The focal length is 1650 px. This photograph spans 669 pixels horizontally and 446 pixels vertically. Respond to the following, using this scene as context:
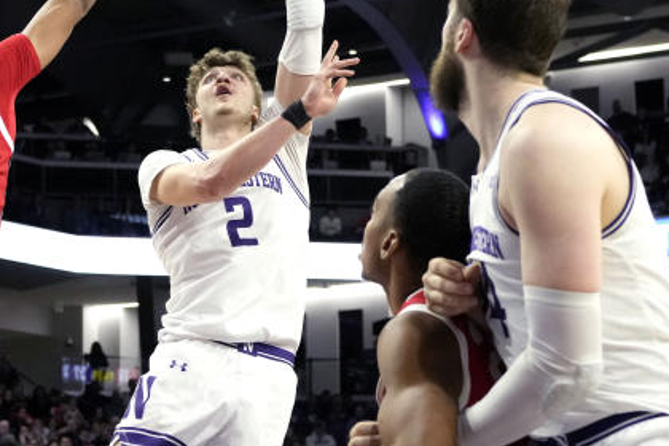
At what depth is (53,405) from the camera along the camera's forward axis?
103 feet

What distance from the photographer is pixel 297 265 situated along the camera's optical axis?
6.04m

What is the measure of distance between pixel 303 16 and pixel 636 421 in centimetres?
261

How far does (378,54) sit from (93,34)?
709 cm

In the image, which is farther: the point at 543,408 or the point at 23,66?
the point at 23,66

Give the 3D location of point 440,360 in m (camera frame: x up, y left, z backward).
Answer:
(-0.29, -0.22, -3.46)

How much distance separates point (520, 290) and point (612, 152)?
0.34 meters

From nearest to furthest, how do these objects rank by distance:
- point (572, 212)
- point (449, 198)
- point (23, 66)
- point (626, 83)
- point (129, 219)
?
point (572, 212) < point (449, 198) < point (23, 66) < point (129, 219) < point (626, 83)

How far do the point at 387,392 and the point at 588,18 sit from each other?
33.6 meters

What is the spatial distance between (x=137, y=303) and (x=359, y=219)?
6.46m

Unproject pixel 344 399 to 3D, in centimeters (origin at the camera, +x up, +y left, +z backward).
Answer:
(-372, -22, -3481)

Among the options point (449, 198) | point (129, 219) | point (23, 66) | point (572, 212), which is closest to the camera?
point (572, 212)

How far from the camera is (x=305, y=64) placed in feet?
18.3

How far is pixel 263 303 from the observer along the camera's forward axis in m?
5.86

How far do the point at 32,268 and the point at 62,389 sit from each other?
4686 millimetres

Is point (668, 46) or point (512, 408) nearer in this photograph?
point (512, 408)

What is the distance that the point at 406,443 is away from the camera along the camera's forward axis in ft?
11.0

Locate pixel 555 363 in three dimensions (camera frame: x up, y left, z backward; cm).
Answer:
(-27, -42, -321)

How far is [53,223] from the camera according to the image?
3270 cm

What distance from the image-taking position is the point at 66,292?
38426mm

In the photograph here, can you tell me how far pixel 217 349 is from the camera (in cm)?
577

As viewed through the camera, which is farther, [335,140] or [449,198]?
[335,140]

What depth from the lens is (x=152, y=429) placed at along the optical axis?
5.61 m
